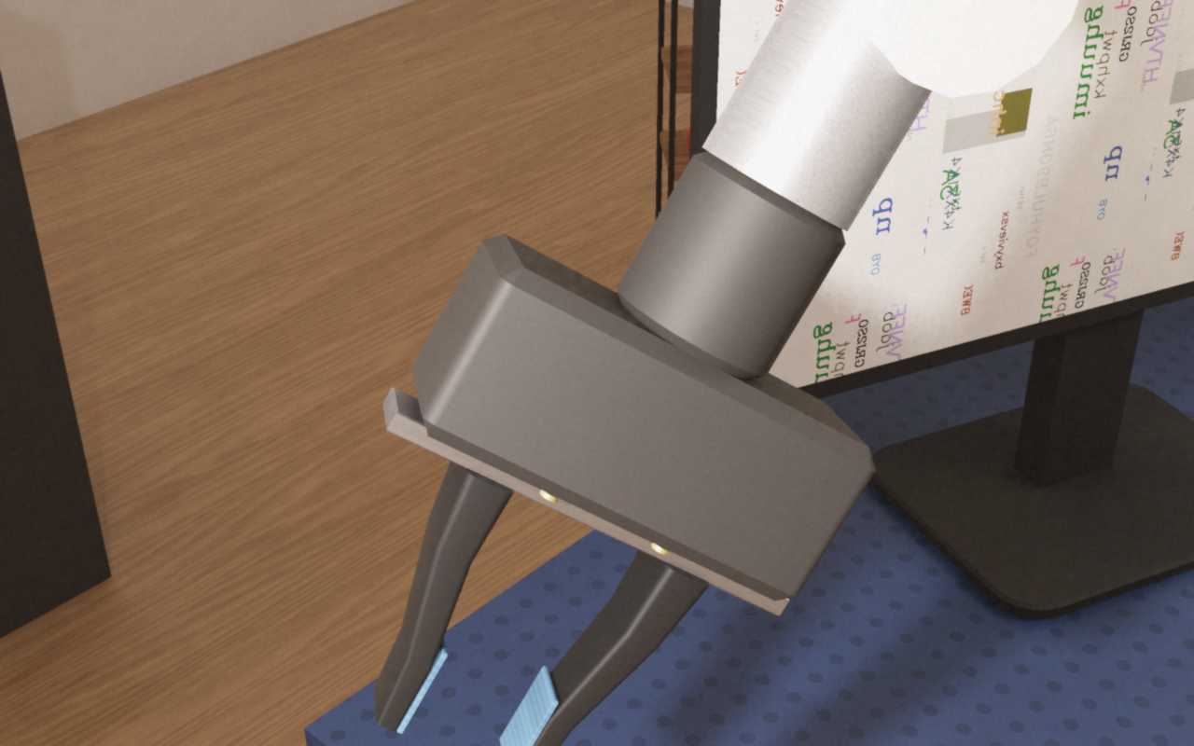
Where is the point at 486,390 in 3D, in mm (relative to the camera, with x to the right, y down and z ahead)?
(-27, 4, 385)

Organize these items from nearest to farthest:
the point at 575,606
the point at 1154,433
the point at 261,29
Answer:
1. the point at 575,606
2. the point at 1154,433
3. the point at 261,29

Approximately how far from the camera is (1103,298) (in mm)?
870

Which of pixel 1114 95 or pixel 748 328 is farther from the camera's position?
pixel 1114 95

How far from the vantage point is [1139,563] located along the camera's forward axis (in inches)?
34.81

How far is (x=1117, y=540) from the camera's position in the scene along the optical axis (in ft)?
2.96

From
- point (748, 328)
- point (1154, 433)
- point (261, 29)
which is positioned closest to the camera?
point (748, 328)

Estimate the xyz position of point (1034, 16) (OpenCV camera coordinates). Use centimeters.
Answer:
(10.6, -8.6, 38.0)

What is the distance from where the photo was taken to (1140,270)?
2.862 feet

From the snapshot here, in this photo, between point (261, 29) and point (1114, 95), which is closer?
point (1114, 95)

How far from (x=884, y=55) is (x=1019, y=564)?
56.3 cm

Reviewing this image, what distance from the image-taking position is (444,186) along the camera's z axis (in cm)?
352.0

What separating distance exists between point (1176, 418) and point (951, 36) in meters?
0.70

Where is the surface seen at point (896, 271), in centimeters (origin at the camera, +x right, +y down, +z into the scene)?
(15.1, -5.1, 79.3)

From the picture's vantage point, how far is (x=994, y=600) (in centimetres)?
86.8

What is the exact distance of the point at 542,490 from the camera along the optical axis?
0.40 metres

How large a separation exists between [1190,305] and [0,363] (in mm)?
1540

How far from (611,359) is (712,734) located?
0.44 meters

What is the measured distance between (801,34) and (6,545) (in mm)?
2038

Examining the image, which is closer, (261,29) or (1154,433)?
(1154,433)

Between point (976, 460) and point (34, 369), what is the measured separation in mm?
1528

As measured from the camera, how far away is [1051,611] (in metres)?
0.85

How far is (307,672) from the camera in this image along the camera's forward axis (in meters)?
2.19
